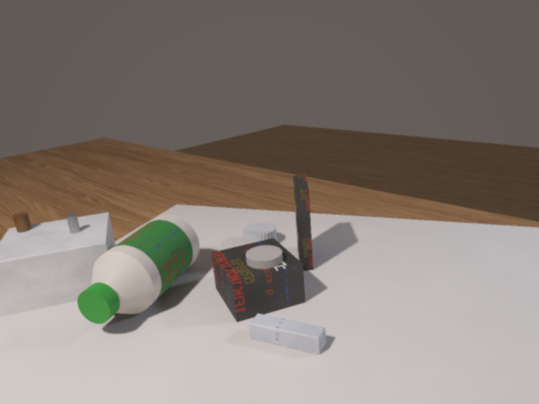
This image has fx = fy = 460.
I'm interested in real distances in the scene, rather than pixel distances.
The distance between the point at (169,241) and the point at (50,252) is 0.105 m.
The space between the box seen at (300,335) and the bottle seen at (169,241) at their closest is 0.091 m.
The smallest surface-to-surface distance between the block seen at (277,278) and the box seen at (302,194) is 0.021 m.
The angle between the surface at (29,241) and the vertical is 90 degrees.
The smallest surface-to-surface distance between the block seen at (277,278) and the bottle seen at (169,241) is 0.029 m.
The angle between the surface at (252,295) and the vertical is 0 degrees.
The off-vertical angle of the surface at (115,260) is 55 degrees.
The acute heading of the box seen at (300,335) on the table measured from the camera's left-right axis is 26 degrees.
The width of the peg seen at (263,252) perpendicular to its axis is 0.031 m.
